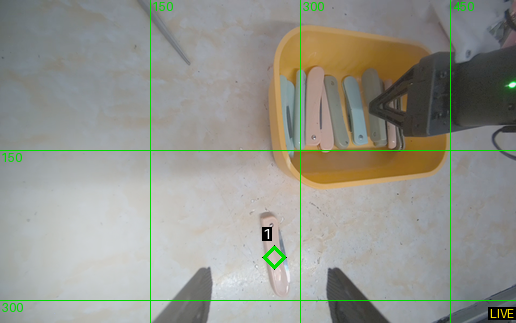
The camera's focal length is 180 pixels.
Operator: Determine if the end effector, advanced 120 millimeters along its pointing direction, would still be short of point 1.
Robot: No.
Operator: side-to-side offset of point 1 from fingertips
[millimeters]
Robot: Right 17 millimeters.
